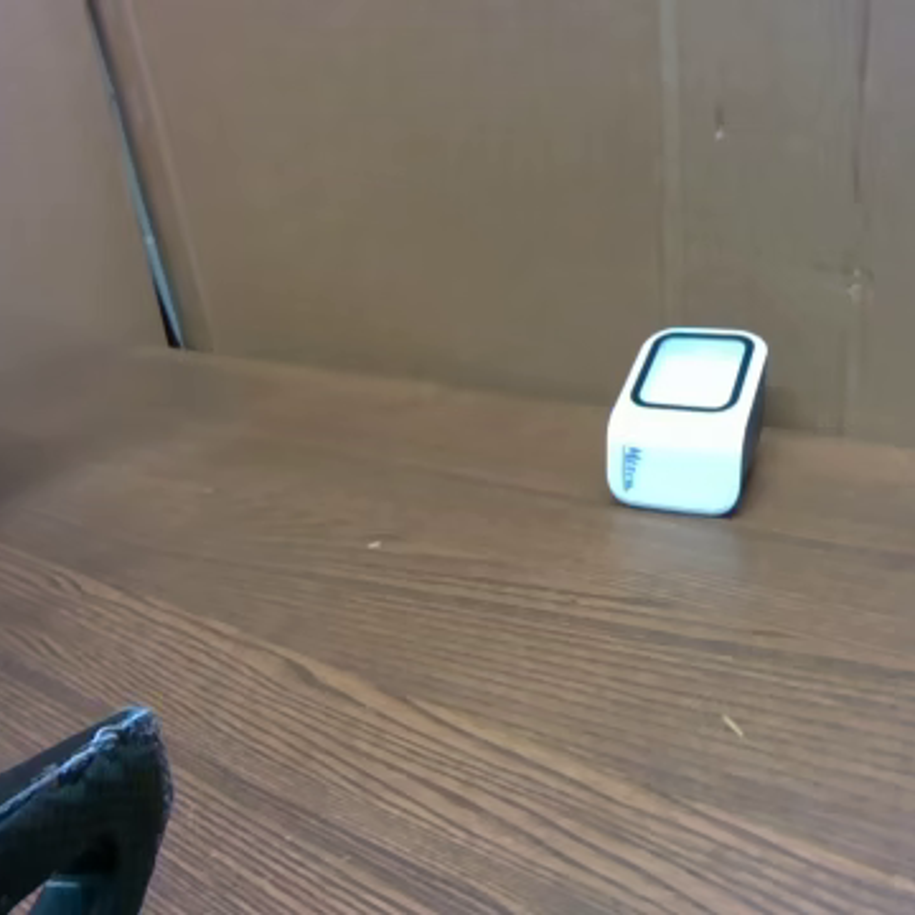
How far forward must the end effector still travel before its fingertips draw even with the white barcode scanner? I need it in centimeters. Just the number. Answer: 41.4
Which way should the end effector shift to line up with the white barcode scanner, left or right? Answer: right
